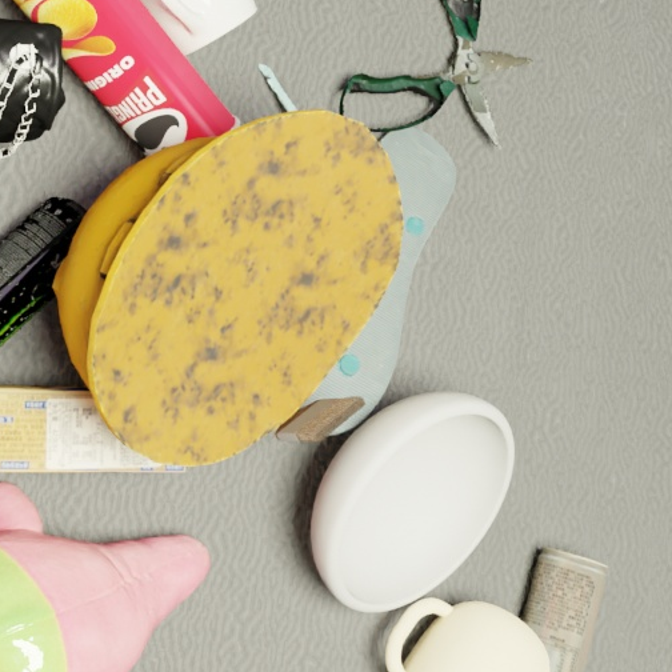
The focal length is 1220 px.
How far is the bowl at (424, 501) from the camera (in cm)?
88.9
